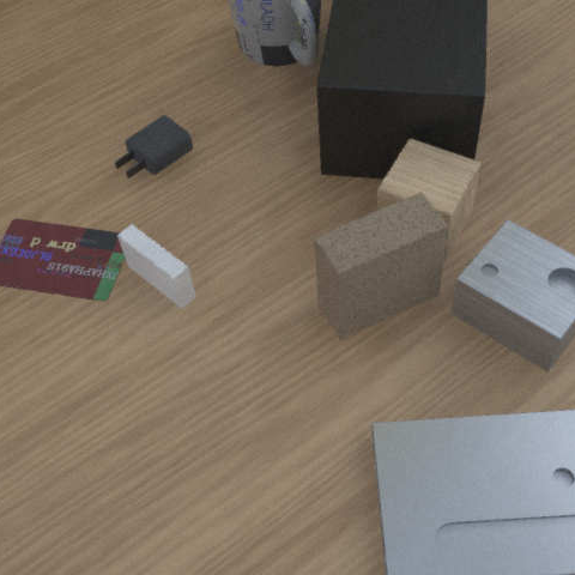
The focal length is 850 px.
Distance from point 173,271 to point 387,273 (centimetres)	12.7
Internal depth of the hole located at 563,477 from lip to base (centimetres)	0.5
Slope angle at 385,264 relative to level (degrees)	90
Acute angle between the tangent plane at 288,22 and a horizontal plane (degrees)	87
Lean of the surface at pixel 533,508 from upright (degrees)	90
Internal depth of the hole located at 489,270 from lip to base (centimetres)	0.3
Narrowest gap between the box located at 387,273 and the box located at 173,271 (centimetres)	7.7
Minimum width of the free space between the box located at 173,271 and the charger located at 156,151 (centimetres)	6.5
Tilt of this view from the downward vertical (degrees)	35
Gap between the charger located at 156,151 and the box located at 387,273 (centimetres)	15.7
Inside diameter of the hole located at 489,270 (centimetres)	1.0
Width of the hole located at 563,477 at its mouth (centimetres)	1.1
